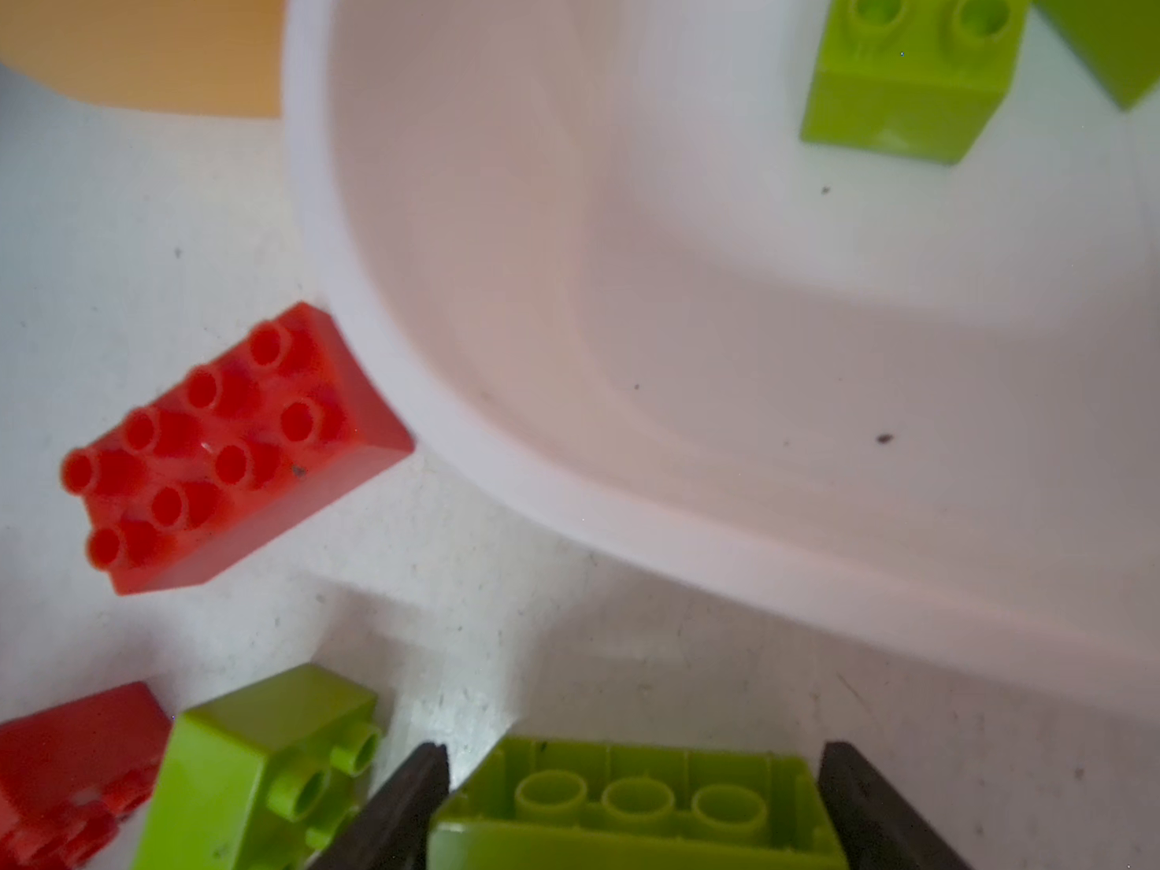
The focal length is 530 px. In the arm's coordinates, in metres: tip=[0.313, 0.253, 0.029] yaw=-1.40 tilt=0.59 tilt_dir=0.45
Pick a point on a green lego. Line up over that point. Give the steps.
Green lego: pixel (523, 851)
Going straight down, the gripper lands at: (636, 734)
Error right in the image: about -0.011 m
Error up in the image: about -0.003 m
Image right, in the arm's axes = (cos(yaw), sin(yaw)) = (cos(-1.40), sin(-1.40)) = (0.170, -0.985)
Image up, in the arm's axes = (-sin(yaw), cos(yaw)) = (0.985, 0.170)
Move = error right * image right + error up * image up = -0.011 * (0.170, -0.985) + (-0.003) * (0.985, 0.170) = (-0.005, 0.010) m
Goal = tip + move = (0.313, 0.253) + (-0.005, 0.010) = (0.308, 0.263) m
Length of the move = sqrt((-0.005)^2 + 0.010^2) = 0.011 m
Lined up already (within 0.02 m)? 0.011 < 0.02, so yes
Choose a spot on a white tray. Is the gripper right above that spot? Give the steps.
White tray: pixel (654, 303)
Going straight down, the gripper lands at: (636, 734)
Error right in the image: about 0.004 m
Error up in the image: about 0.083 m
Image right, in the arm's axes = (cos(yaw), sin(yaw)) = (cos(-1.40), sin(-1.40)) = (0.170, -0.985)
Image up, in the arm's axes = (-sin(yaw), cos(yaw)) = (0.985, 0.170)
Move = error right * image right + error up * image up = 0.004 * (0.170, -0.985) + 0.083 * (0.985, 0.170) = (0.082, 0.010) m
Goal = tip + move = (0.313, 0.253) + (0.082, 0.010) = (0.395, 0.263) m
Length of the move = sqrt(0.082^2 + 0.010^2) = 0.083 m
Lined up (within 0.02 m)? 0.083 >= 0.02, so no
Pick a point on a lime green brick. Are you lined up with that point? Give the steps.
Lime green brick: pixel (917, 61)
Going straight down, the gripper lands at: (636, 734)
Error right in the image: about 0.051 m
Error up in the image: about 0.111 m
Image right, in the arm's axes = (cos(yaw), sin(yaw)) = (cos(-1.40), sin(-1.40)) = (0.170, -0.985)
Image up, in the arm's axes = (-sin(yaw), cos(yaw)) = (0.985, 0.170)
Move = error right * image right + error up * image up = 0.051 * (0.170, -0.985) + 0.111 * (0.985, 0.170) = (0.118, -0.031) m
Goal = tip + move = (0.313, 0.253) + (0.118, -0.031) = (0.431, 0.222) m
Length of the move = sqrt(0.118^2 + (-0.031)^2) = 0.122 m
Lined up (within 0.02 m)? 0.122 >= 0.02, so no
